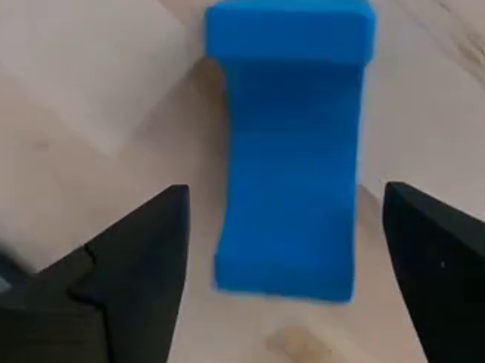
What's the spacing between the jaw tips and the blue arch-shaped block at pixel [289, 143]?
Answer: 0.6 in
